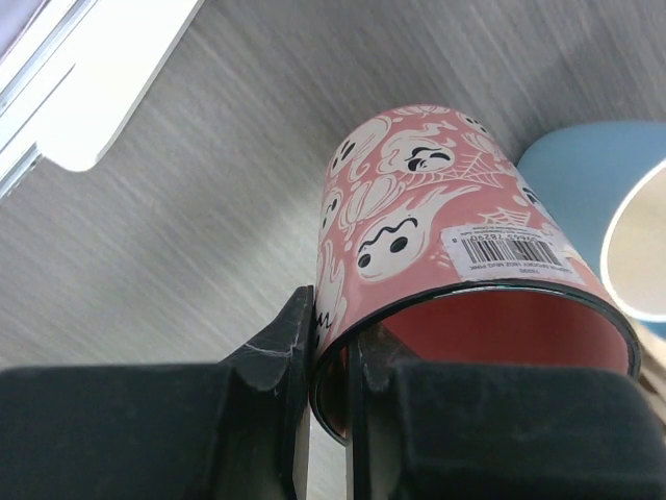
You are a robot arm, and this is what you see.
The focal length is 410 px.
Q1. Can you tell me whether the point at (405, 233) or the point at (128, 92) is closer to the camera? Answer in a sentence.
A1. Of the point at (405, 233) and the point at (128, 92), the one in front from the camera's view is the point at (405, 233).

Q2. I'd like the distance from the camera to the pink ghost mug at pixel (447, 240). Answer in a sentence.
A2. The range from the camera to the pink ghost mug at pixel (447, 240) is 9.6 centimeters.

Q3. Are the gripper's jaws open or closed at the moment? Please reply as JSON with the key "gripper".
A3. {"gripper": "closed"}

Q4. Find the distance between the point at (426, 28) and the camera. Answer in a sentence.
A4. The distance between the lens and the point at (426, 28) is 21.8 centimeters.

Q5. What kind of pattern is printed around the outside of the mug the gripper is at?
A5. White ghosts, pumpkins and spiderwebs

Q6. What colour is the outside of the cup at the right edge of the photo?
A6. The cup at the right edge is blue on the outside.

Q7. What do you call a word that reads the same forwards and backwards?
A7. A palindrome

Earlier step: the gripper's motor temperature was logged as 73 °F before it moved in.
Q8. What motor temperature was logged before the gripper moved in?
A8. The logged motor temperature was 73 °F.

